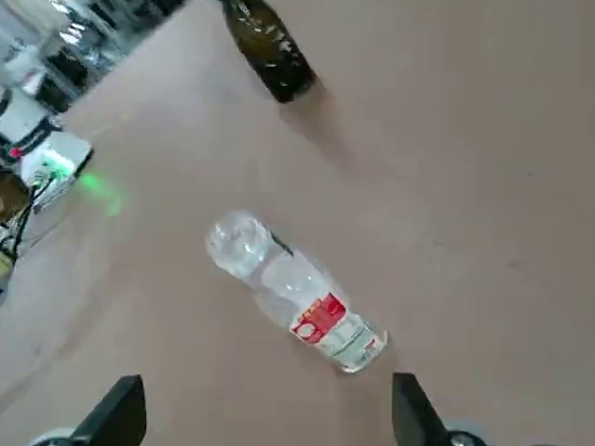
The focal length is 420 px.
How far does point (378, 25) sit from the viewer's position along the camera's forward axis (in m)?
0.74

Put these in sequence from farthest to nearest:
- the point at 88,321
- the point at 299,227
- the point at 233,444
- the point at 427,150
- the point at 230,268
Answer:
1. the point at 88,321
2. the point at 299,227
3. the point at 427,150
4. the point at 233,444
5. the point at 230,268

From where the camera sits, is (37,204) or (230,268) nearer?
(230,268)

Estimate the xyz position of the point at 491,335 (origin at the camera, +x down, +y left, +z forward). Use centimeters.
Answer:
(9.3, -16.0, 34.5)

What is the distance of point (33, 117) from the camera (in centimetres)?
107.0

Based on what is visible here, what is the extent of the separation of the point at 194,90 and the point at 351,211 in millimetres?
698

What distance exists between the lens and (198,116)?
0.94m

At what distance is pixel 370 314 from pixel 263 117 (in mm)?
470

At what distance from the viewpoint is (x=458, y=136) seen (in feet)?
1.61

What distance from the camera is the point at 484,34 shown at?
0.57 metres

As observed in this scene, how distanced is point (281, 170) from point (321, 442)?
0.39 m

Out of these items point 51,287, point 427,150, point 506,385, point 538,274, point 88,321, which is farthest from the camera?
point 51,287

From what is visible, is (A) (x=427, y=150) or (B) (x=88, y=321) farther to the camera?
(B) (x=88, y=321)

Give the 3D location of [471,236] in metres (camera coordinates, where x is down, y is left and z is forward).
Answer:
(0.013, -0.170, 0.408)

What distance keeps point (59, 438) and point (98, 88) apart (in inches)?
70.98

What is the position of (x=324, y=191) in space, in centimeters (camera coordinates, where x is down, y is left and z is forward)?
(-4.2, -3.6, 56.2)

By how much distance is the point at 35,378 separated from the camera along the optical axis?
679 millimetres

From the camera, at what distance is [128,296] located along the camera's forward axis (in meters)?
0.67

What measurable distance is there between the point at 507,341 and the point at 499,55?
37.4cm

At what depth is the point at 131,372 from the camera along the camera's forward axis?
560 millimetres

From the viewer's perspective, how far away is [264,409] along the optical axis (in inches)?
16.51

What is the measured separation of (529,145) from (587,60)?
12.4 centimetres

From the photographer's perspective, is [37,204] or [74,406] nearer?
[74,406]
